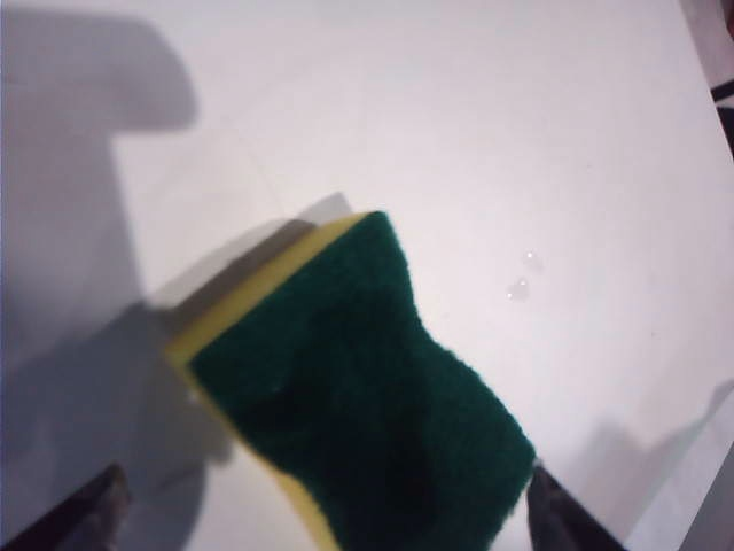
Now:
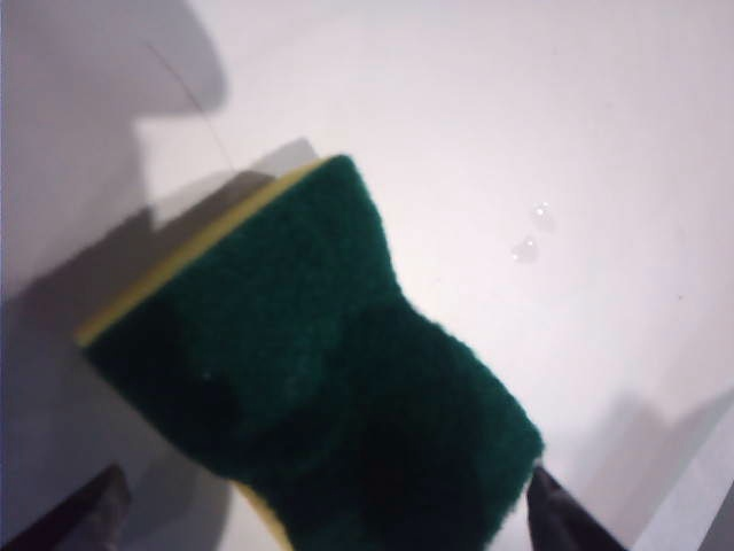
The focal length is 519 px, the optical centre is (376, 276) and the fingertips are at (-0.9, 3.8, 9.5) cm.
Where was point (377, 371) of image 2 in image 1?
[403, 389]
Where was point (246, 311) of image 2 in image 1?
[305, 336]
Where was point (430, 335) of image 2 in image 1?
[445, 361]
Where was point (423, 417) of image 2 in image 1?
[439, 429]
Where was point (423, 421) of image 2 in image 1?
[439, 433]
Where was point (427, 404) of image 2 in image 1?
[442, 418]
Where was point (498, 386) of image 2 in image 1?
[499, 406]
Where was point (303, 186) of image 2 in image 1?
[349, 236]
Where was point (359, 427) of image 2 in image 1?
[388, 435]
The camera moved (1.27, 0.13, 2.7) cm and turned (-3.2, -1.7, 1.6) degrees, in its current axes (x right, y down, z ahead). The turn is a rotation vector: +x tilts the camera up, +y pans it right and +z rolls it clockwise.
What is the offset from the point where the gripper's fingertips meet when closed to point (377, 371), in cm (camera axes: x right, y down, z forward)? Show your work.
Same point in image 1: (403, 389)
Lens distortion: small
Without the rotation = (403, 389) rotated by (3.2, 1.7, -1.6) degrees = (421, 358)
Disparity in x = 421 − 377 = 44 px
Pixels from centre = 421 − 376 = 45 px
Depth = (focal length × move right − pixels from centre × move ahead) / disparity = (519 × 1.27 − 45 × 2.7) / 44 = (659.13 − 121.5) / 44 = 537.63 / 44 = 12.2 cm
Right of the camera = (x − centre x) × depth / focal length = (377 − 376) × 12.2 / 519 = 0.0 cm
Down from the camera = (y − centre y) × depth / focal length = (371 − 276) × 12.2 / 519 = 2.2 cm
From the fingertips = (right, down, depth) − fingertips = (0.0, 2.2, 12.2) − (-0.9, 3.8, 9.5) = (0.9, -1.6, 2.7) cm
Between the fingers? no
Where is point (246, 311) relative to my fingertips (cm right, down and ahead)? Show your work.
Same point in image 1: (305, 336)
Lens distortion: small
Without the rotation = (305, 336) rotated by (3.2, 1.7, -1.6) degrees = (322, 308)
Disparity in x = 322 − 246 = 76 px
Pixels from centre = 322 − 376 = -54 px
Depth = (focal length × move right − pixels from centre × move ahead) / disparity = (519 × 1.27 − (-54) × 2.7) / 76 = (659.13 − (-145.8)) / 76 = 804.93 / 76 = 10.6 cm
Right of the camera = (x − centre x) × depth / focal length = (246 − 376) × 10.6 / 519 = -2.7 cm
Down from the camera = (y − centre y) × depth / focal length = (311 − 276) × 10.6 / 519 = 0.7 cm
From the fingertips = (right, down, depth) − fingertips = (-2.7, 0.7, 10.6) − (-0.9, 3.8, 9.5) = (-1.8, -3.1, 1.1) cm
Between the fingers? no
